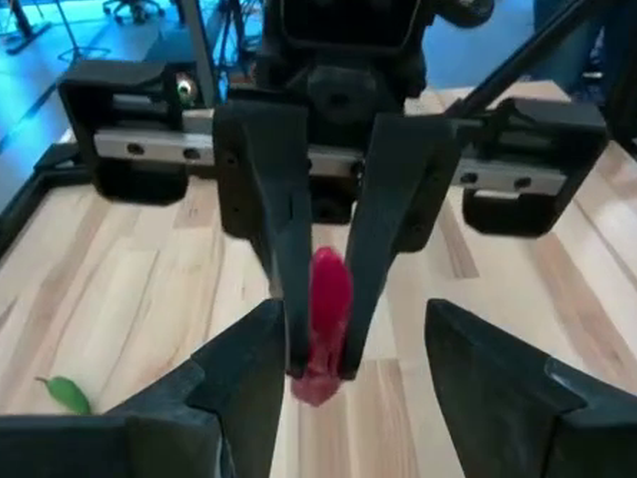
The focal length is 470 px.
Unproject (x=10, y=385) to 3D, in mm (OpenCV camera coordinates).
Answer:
(-249, 119, 368)

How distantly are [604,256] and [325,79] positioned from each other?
386 millimetres

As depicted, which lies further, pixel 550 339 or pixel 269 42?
pixel 550 339

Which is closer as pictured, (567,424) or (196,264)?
(567,424)

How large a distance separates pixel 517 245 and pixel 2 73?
4.01 metres

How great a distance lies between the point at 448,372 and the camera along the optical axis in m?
0.09

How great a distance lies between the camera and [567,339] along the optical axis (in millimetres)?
365

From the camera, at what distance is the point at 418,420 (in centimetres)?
32.4

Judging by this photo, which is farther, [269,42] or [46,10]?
[46,10]

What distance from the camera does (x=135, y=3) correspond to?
3.75 meters

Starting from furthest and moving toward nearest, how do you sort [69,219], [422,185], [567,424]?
1. [69,219]
2. [422,185]
3. [567,424]

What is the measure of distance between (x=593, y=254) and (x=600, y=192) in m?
0.10

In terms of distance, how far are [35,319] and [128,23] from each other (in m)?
3.94

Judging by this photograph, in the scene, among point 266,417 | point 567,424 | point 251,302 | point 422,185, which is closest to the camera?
point 567,424

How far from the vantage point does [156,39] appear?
333.1 cm

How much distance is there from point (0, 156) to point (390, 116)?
2879 millimetres

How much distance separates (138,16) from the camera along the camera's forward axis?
12.033ft

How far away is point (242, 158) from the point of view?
14.6 centimetres

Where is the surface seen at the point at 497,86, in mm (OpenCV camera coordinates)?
(205, -175, 533)

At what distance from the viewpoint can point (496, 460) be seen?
73mm

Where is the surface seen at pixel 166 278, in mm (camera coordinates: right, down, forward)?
(-148, 38, 449)

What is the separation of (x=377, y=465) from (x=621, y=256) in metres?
0.30

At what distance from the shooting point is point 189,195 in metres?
0.55
